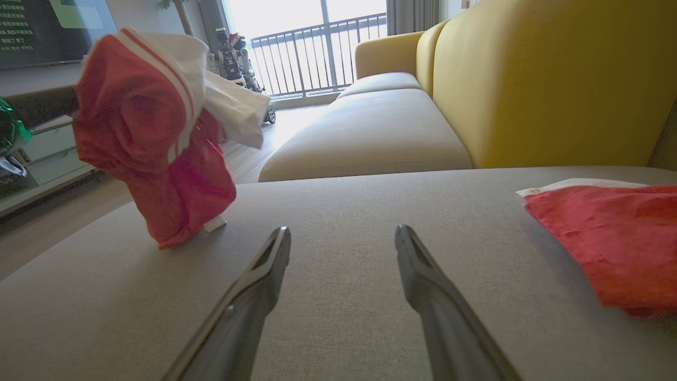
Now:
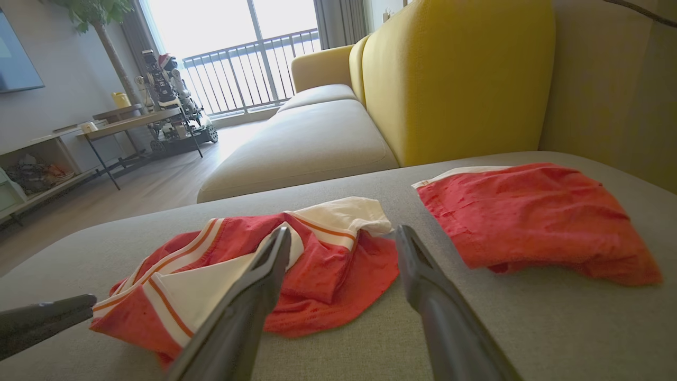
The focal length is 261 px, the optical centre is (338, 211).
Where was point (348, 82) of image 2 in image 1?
[412, 71]
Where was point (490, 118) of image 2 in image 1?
[597, 123]
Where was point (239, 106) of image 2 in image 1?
[298, 89]
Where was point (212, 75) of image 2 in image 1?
[276, 56]
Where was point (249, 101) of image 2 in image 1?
[309, 85]
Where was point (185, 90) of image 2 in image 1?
[250, 69]
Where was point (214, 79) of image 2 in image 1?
[277, 61]
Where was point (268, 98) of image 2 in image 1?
[327, 83]
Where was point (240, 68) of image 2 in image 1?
[304, 51]
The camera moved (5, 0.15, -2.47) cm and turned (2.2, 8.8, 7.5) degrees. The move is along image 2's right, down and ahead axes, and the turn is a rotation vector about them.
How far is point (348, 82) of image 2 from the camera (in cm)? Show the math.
In image 1: (412, 71)
Lens distortion: small
Corrected for the turn = (412, 71) rotated by (-2.2, -8.8, -7.5) degrees = (352, 81)
Disparity in x = 352 − 348 = 4 px, too small to triangulate
Estimated depth ≈ 270.1 cm
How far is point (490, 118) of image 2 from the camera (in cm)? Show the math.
In image 1: (597, 123)
Lens distortion: too large to triangulate
Estimated depth ≈ 56.6 cm
